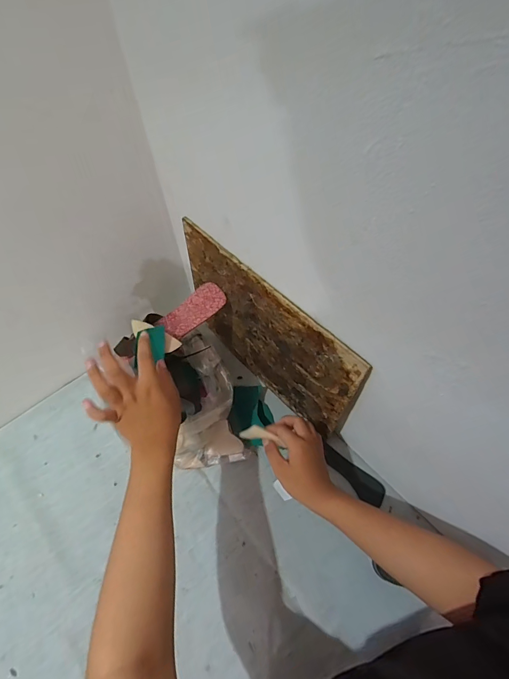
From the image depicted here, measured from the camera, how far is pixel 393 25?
0.631 ft

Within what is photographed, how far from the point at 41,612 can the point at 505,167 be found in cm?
72.7

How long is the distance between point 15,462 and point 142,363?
0.39 meters

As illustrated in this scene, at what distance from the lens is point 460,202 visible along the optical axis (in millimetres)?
220

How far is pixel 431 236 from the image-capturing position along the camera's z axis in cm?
25.0

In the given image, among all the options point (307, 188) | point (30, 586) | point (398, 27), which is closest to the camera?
point (398, 27)

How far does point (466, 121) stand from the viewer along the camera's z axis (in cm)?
19.3

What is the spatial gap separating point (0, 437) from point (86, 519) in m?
0.24

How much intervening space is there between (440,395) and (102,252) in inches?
22.58

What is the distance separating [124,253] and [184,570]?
1.751ft

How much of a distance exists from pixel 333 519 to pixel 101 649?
277mm

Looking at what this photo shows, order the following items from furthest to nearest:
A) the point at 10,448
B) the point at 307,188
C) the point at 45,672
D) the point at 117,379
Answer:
the point at 10,448 → the point at 45,672 → the point at 117,379 → the point at 307,188

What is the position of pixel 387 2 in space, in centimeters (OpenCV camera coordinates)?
(7.2, -18.3, 18.9)

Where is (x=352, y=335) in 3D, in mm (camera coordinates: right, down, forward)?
(114, -5, 402)

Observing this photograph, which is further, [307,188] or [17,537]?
[17,537]

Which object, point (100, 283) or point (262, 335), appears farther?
point (100, 283)

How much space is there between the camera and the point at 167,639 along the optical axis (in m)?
0.32

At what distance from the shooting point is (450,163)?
21.1cm

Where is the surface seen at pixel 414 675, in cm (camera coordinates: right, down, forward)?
(11.6, 24.3, 25.2)

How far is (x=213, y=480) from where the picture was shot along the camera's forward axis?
587 millimetres

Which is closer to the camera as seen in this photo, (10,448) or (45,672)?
(45,672)

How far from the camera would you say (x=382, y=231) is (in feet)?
0.93

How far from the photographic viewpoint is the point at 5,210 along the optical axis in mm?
515
